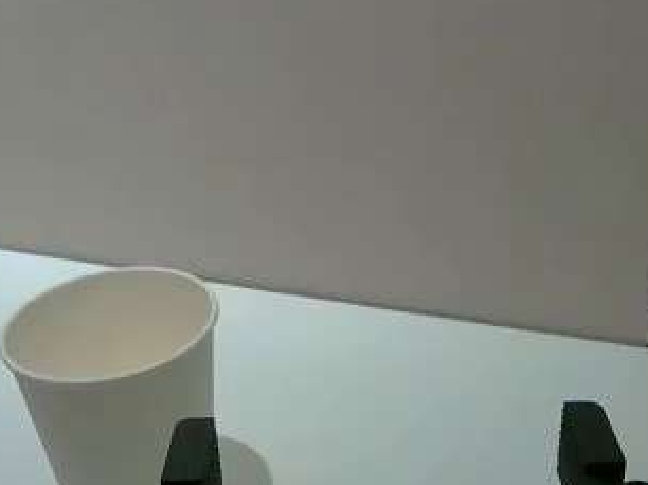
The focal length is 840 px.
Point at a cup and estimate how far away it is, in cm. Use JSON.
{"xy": [109, 380], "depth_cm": 31.5}
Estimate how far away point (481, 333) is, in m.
0.532
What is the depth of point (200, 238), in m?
0.586
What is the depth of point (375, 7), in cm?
47.5
